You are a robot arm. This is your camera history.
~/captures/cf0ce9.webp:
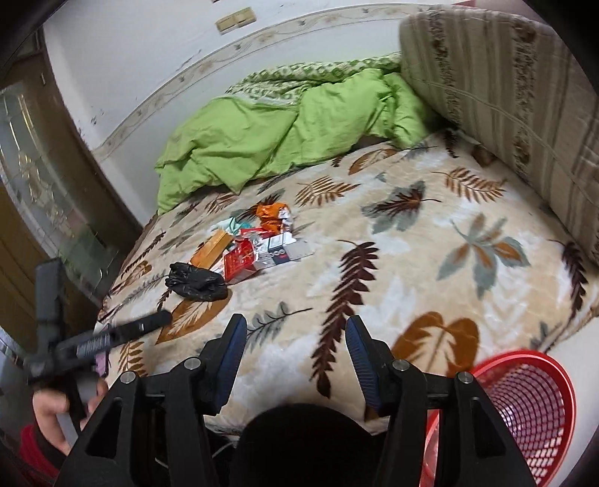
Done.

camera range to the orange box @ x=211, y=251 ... 43.3 cm.
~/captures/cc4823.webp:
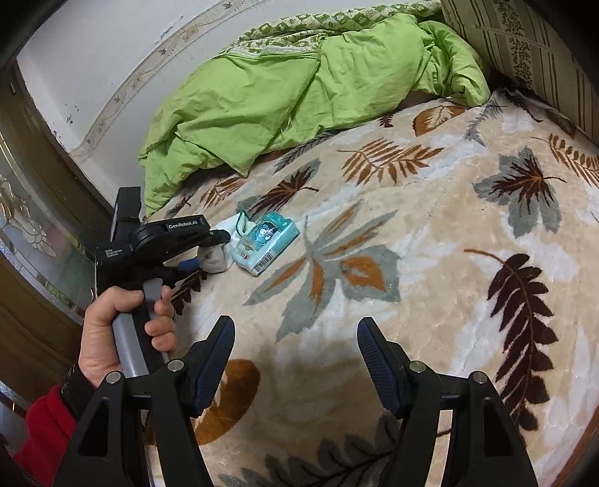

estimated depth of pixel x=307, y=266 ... 23.4 cm.
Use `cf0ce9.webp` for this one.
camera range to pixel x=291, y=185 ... 61.3 cm.
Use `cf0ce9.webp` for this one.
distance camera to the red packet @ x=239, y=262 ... 38.8 cm.
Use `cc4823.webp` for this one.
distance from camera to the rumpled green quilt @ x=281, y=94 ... 40.8 cm.
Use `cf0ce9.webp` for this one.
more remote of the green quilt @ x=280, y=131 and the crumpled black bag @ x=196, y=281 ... The green quilt.
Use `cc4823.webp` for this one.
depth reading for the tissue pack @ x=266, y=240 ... 26.7 cm.
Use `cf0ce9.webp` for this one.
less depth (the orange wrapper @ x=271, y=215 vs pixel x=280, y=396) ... Pixel x=280, y=396.
